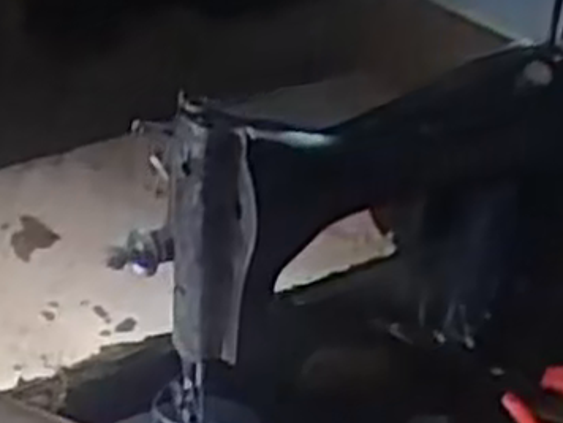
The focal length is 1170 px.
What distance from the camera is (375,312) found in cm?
76.4

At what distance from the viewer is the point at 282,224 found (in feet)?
1.863

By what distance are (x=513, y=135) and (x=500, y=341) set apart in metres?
0.136

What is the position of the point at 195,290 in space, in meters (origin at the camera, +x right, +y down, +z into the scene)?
(-0.044, 0.040, 0.594)

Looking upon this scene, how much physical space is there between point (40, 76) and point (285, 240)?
1.692 ft

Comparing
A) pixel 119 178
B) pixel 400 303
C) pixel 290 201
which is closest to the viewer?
pixel 290 201

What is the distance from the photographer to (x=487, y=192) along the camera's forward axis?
0.701 metres

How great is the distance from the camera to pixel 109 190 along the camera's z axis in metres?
0.866

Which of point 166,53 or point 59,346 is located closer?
point 59,346

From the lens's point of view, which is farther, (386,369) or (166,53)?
(166,53)

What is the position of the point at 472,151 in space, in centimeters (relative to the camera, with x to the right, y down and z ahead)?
(10.3, -3.3, 64.6)

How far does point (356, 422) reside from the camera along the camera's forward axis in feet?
2.191

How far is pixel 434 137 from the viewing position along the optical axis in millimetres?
631

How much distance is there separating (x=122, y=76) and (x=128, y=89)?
0.044 ft

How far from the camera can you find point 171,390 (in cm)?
65.4

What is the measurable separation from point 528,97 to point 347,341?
194mm

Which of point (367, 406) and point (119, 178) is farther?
point (119, 178)

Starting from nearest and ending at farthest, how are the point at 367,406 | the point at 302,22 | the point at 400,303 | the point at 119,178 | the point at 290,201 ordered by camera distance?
the point at 290,201
the point at 367,406
the point at 400,303
the point at 119,178
the point at 302,22

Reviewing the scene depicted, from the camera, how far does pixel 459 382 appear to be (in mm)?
702

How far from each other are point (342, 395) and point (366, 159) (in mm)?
162

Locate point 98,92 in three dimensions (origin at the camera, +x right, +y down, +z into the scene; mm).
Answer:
(-170, -110, 1079)

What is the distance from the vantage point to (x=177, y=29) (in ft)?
3.700

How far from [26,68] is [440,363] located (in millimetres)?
486
